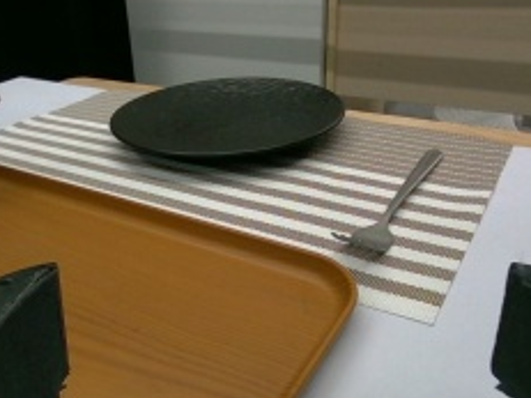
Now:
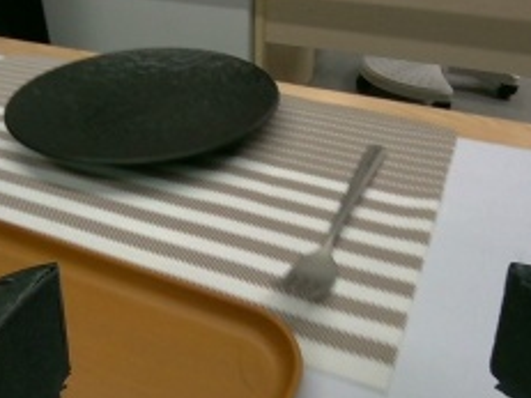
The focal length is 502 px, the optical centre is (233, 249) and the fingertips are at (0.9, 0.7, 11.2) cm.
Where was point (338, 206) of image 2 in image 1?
[395, 195]
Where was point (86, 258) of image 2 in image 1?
[175, 223]
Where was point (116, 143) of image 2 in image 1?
[200, 145]
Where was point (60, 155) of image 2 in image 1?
[155, 150]
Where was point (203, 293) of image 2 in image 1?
[276, 246]
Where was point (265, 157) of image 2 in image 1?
[331, 159]
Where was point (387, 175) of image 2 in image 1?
[442, 173]
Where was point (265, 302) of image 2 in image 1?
[328, 256]
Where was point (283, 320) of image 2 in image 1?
[344, 268]
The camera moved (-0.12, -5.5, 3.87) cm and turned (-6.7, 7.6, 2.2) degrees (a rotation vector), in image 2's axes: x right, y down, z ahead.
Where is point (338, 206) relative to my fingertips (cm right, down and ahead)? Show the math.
Same point in image 1: (395, 195)
Lens distortion: small
Corrected for the turn = (395, 195) rotated by (6.7, -7.6, -2.2) degrees = (323, 132)
Disparity in y = 132 - 206 = -74 px
Pixels from centre = 132 - 249 = -117 px
Depth = (focal length · move down - pixels from centre · move ahead) / disparity = (502 · (-5.5) - (-117) · 3.87) / (-74) = (-2761 - (-452.79)) / (-74) = -2308.21 / (-74) = 31.2 cm
Right of the camera = (x - centre x) · depth / focal length = (338 - 233) · 31.2 / 502 = 6.5 cm
Down from the camera = (y - centre y) · depth / focal length = (206 - 249) · 31.2 / 502 = -2.7 cm
From the fingertips = (right, down, depth) - fingertips = (6.5, -2.7, 31.2) - (0.9, 0.7, 11.2) = (5.6, -3.4, 20.0) cm
If I closed now, would that point be between the fingertips? no
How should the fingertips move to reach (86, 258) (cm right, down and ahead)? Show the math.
Same point in image 1: (175, 223)
Lens distortion: small
Corrected for the turn = (175, 223) rotated by (6.7, -7.6, -2.2) degrees = (103, 166)
Disparity in y = 166 - 258 = -92 px
Pixels from centre = 166 - 249 = -83 px
Depth = (focal length · move down - pixels from centre · move ahead) / disparity = (502 · (-5.5) - (-83) · 3.87) / (-92) = (-2761 - (-321.21)) / (-92) = -2439.79 / (-92) = 26.5 cm
Right of the camera = (x - centre x) · depth / focal length = (86 - 233) · 26.5 / 502 = -7.8 cm
Down from the camera = (y - centre y) · depth / focal length = (258 - 249) · 26.5 / 502 = 0.5 cm
From the fingertips = (right, down, depth) - fingertips = (-7.8, 0.5, 26.5) - (0.9, 0.7, 11.2) = (-8.7, -0.2, 15.3) cm
If I closed now, would that point be between the fingertips? no
